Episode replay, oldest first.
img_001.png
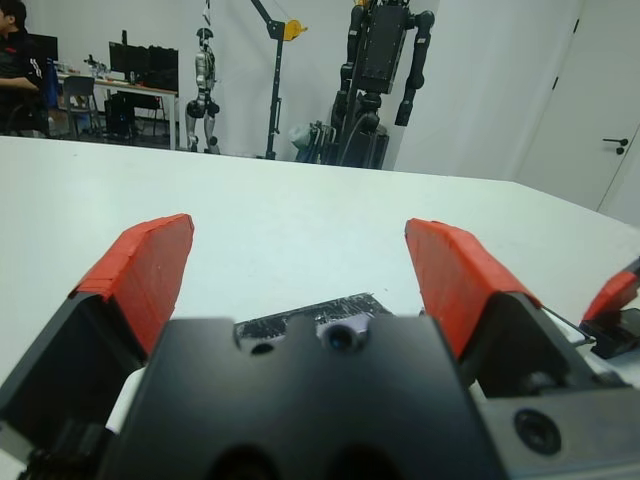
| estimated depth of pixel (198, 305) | 20.7 cm |
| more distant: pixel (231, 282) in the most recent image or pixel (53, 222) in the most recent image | pixel (53, 222) in the most recent image |
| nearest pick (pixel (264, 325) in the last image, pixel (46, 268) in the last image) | pixel (264, 325) in the last image |
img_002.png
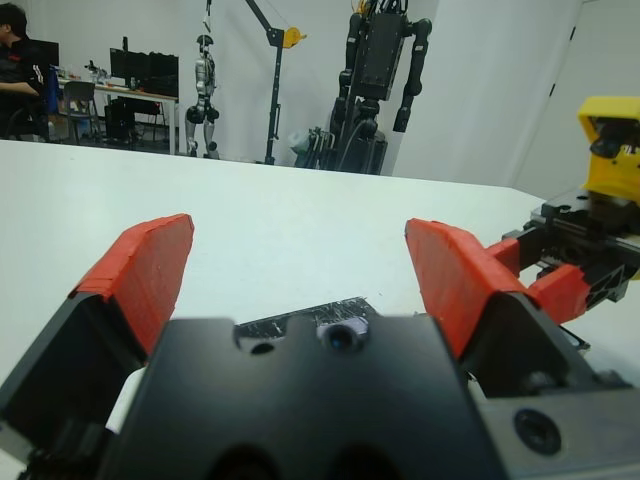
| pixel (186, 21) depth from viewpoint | 228.4 cm |
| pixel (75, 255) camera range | 24.2 cm |
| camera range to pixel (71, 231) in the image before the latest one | 27.0 cm |
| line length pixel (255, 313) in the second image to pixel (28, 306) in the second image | 13.7 cm |
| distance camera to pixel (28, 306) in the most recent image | 17.9 cm |
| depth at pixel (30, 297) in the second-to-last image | 18.4 cm |
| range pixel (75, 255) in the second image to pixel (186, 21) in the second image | 278.7 cm |
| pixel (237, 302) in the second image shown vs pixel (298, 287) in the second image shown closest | pixel (237, 302) in the second image shown |
